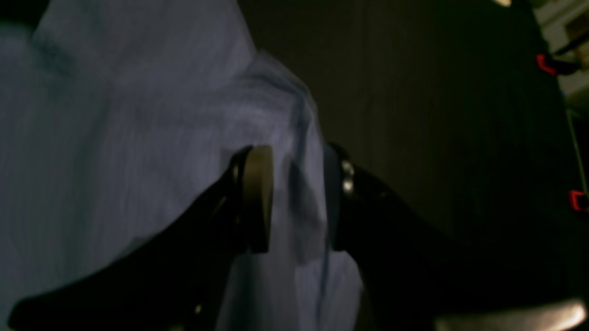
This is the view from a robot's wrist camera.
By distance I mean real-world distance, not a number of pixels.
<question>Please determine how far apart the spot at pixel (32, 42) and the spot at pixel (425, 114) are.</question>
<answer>39.0 centimetres</answer>
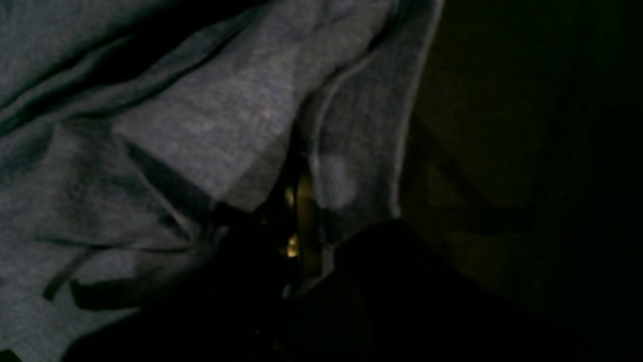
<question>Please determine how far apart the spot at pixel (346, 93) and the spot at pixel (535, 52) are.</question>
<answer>9.5 centimetres</answer>
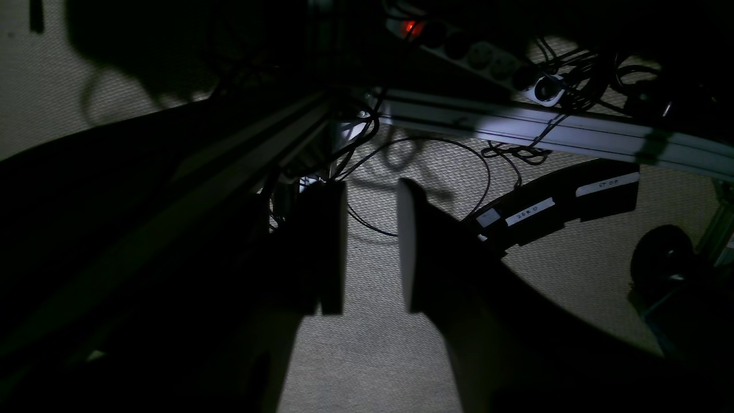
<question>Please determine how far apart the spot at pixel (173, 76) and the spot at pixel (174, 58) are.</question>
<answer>3.5 centimetres</answer>
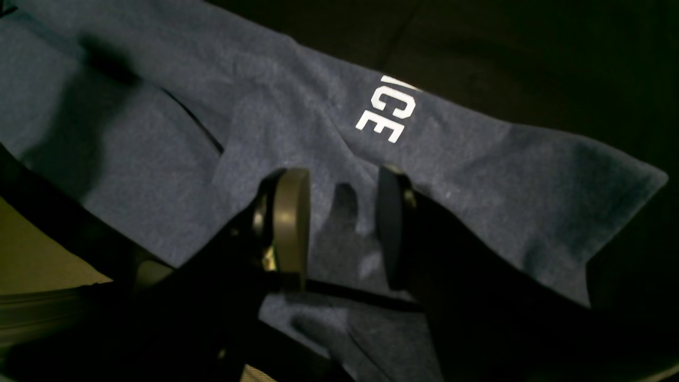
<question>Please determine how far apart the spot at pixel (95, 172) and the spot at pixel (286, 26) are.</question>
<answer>20.5 centimetres</answer>
